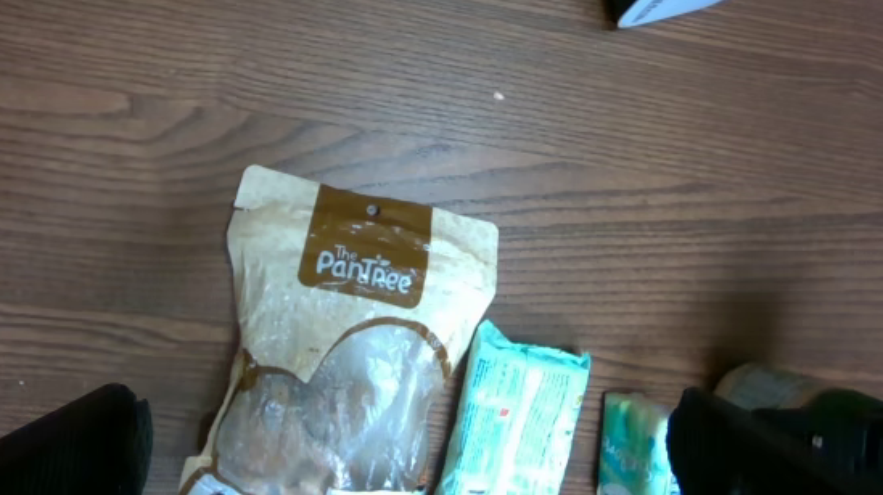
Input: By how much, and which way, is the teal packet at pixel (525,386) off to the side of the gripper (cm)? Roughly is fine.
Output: right 8 cm
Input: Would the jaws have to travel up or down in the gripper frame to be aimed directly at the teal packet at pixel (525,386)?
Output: down
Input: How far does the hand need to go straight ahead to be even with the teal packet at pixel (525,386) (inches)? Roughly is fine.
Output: 6 in
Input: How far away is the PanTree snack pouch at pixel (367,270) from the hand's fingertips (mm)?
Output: 192 mm
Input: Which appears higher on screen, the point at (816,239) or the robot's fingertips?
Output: the point at (816,239)
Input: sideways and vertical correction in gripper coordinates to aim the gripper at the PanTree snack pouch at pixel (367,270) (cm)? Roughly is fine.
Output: left 1 cm, then down 7 cm
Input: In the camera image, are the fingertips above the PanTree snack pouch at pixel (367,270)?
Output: no
